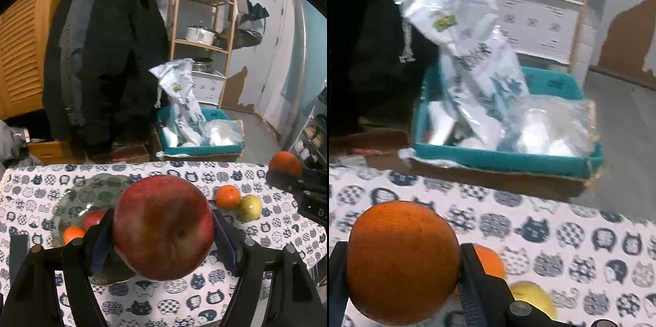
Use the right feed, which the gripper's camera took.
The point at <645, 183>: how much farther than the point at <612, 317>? Approx. 73.0 centimetres
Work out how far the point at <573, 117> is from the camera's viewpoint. Approx. 52.9 centimetres
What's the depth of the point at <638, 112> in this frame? Approx. 139.2 centimetres
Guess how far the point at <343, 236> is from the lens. Approx. 31.4 centimetres
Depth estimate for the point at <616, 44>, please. Approx. 146.1 centimetres
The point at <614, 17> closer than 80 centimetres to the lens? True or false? False
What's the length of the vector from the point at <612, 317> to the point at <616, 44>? Approx. 149.5 centimetres
